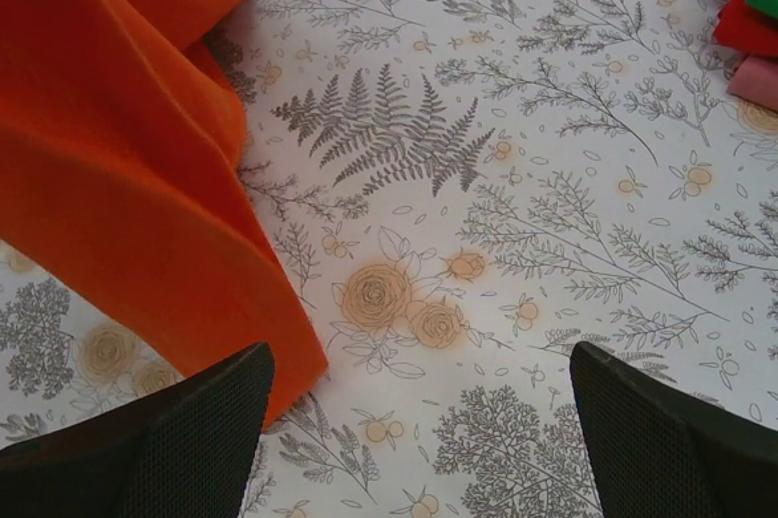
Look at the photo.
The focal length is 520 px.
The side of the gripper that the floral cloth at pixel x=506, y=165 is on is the right.
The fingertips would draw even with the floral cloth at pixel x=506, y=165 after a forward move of 18.7 centimeters.
